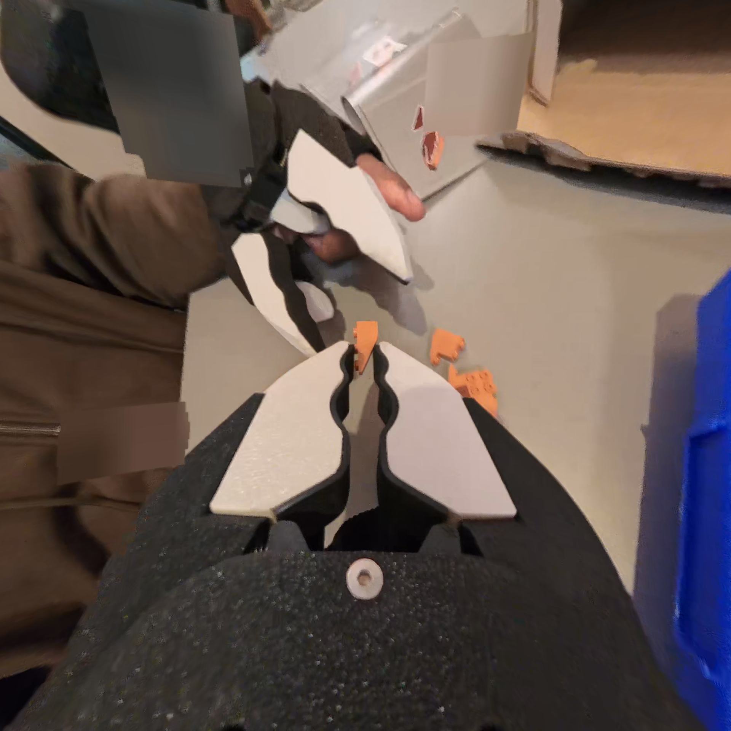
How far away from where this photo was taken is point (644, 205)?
19.4 centimetres

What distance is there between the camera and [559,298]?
7.63 inches

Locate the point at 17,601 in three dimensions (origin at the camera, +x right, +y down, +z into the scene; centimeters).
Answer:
(-24.4, 16.5, 21.5)

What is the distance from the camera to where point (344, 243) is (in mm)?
209

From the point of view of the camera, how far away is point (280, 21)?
2643mm

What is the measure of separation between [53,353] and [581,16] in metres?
0.559

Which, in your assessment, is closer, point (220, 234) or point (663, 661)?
point (663, 661)

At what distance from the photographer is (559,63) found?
0.259 meters

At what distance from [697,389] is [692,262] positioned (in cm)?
9.2

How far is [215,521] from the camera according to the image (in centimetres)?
6.1

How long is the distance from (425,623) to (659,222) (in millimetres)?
255

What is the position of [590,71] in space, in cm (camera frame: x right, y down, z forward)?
(17.9, -23.4, 24.4)

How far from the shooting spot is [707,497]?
0.110m

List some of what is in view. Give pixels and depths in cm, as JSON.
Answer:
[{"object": "assembly", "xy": [476, 385], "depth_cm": 18.4}, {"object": "notched brick", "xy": [446, 346], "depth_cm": 20.1}, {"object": "cardboard box", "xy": [617, 107], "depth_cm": 22.2}, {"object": "small orange wedge brick", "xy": [366, 340], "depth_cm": 14.1}]

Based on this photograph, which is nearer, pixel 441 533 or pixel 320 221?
pixel 441 533

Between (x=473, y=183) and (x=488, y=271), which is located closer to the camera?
(x=488, y=271)

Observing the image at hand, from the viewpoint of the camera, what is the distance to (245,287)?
18.5 centimetres

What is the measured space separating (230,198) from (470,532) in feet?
0.661
